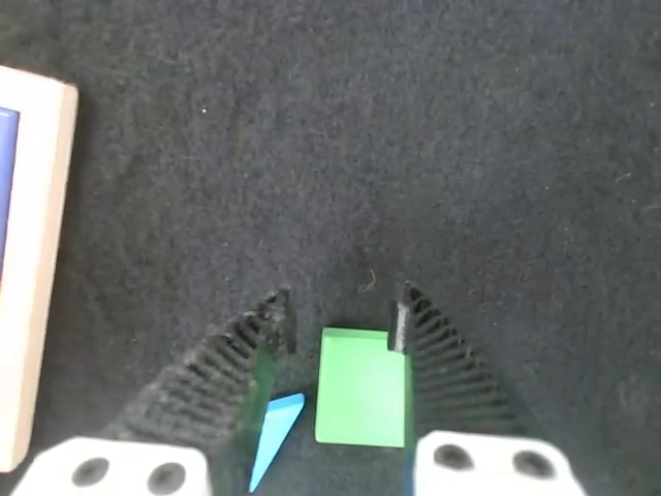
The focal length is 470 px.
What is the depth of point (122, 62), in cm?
13.4
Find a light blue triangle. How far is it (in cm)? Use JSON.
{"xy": [274, 426], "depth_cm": 13.9}
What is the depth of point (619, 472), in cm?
15.3
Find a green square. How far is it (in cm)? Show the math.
Location: (362, 389)
Edge pixels: (358, 444), (366, 330)
Size in the image = sqrt((366 - 358)**2 + (444 - 330)**2) = 114 px
Actual size ~ 3.5 cm
Depth = focal length * actual size / size in the image = 470 * 3.5 / 114 = 14.4 cm
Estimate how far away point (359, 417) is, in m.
0.140
